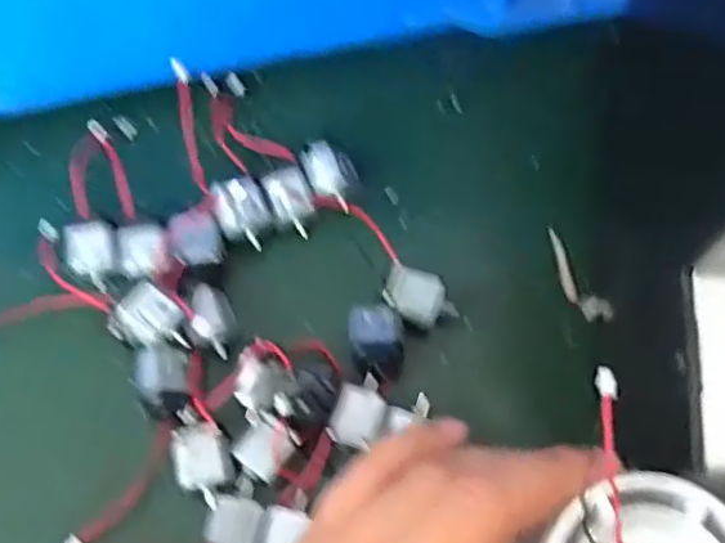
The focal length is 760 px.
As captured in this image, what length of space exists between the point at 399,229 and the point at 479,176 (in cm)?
4.1

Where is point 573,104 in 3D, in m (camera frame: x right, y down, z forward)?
(0.086, -0.068, 0.321)

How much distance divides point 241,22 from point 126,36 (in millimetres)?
43

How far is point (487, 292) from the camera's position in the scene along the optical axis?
0.998ft

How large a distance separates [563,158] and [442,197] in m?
0.051

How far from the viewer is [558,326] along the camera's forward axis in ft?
0.970

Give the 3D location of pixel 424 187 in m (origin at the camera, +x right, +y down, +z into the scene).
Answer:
(0.025, -0.035, 0.320)

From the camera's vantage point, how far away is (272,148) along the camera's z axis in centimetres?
32.3

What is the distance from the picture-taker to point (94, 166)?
12.03 inches

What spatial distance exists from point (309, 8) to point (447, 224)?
0.327 ft

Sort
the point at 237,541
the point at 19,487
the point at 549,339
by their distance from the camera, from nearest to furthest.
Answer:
the point at 237,541 < the point at 549,339 < the point at 19,487

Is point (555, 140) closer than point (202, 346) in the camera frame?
No

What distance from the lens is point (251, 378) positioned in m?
0.268

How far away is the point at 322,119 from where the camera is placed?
0.318 metres

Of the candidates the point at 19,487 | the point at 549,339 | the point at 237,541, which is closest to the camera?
the point at 237,541

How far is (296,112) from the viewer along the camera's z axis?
1.044 feet

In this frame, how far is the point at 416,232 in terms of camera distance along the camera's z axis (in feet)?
1.028

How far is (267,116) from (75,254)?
98 millimetres

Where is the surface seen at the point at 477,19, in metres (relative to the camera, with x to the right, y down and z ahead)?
(0.045, -0.099, 0.307)

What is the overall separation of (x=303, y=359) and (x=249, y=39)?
127mm

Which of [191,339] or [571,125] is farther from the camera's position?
[571,125]

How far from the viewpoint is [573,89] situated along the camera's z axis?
0.322 meters

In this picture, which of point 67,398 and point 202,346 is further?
point 67,398
